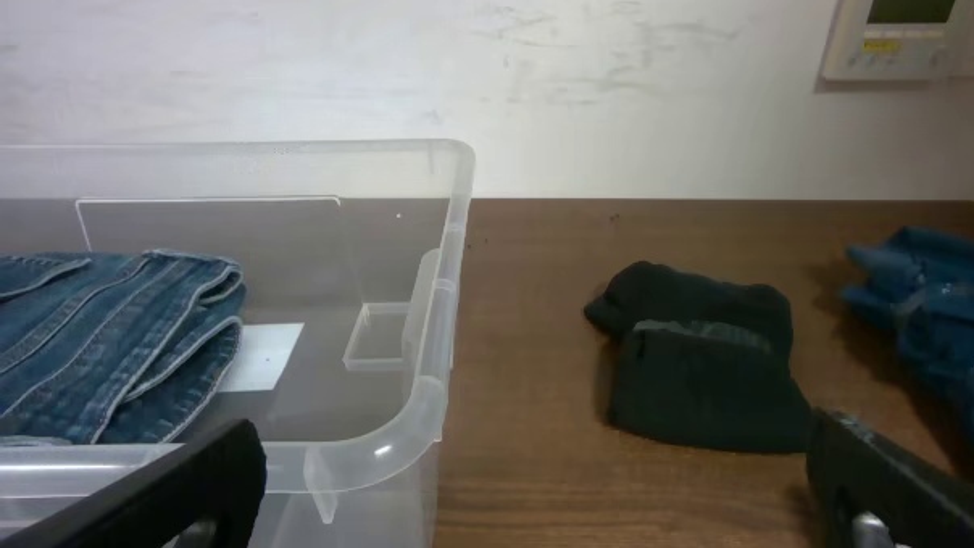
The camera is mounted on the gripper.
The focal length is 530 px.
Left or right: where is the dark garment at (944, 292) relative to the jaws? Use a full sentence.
The lateral correction needed for the dark garment at (944, 292) is to the right.
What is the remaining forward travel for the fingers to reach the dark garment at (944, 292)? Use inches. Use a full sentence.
Ignoring sideways offset, the dark garment at (944, 292) is ahead of the fingertips along the tool axis by 9.5 inches.
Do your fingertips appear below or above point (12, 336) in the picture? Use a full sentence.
The fingertips appear below point (12, 336) in the picture.
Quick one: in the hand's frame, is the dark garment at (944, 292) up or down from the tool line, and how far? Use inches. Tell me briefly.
Shift 3.8 inches down.
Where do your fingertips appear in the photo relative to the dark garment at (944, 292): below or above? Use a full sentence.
The fingertips appear below the dark garment at (944, 292) in the photo.
